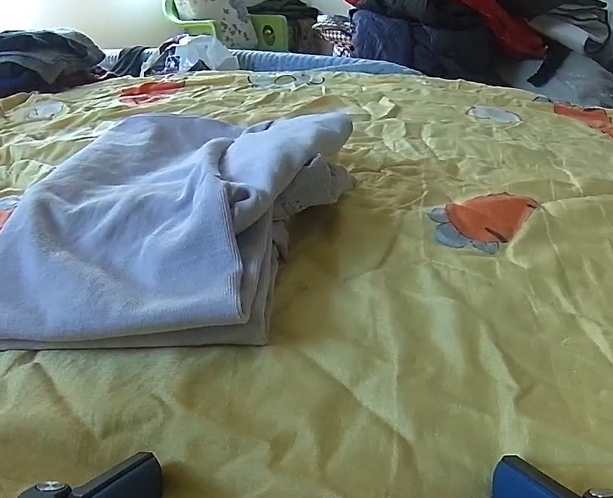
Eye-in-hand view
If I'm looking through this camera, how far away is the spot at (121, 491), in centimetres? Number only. 10.1
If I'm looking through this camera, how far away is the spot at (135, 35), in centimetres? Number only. 225.7
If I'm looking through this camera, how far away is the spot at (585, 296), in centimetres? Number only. 22.1
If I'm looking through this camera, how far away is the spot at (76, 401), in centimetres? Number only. 16.1
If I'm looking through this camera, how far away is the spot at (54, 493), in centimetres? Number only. 8.3
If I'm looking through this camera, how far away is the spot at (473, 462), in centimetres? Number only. 13.9
